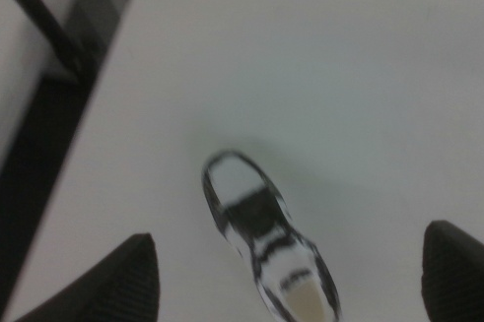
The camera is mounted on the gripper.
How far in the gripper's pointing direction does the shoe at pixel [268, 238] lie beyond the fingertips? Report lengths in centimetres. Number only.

15.0

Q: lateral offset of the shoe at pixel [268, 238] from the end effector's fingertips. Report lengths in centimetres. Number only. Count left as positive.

1.3

